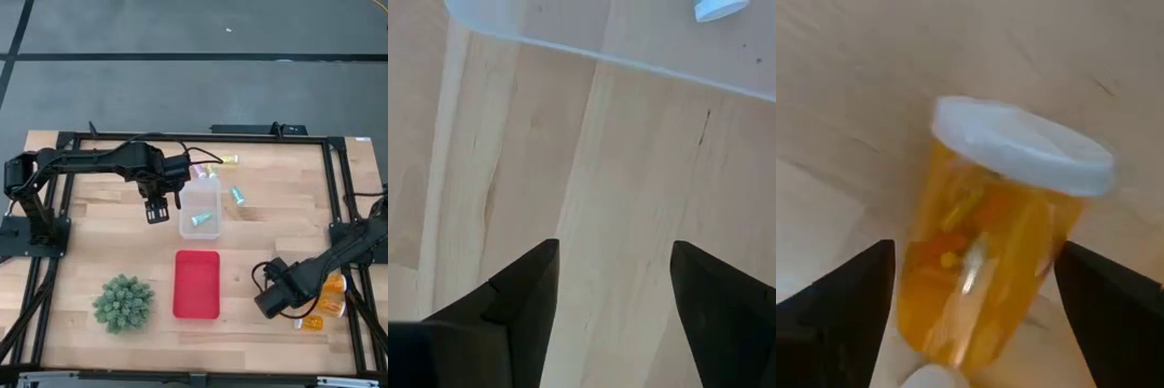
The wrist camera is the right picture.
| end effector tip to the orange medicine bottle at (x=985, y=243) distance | 0.010 metres |
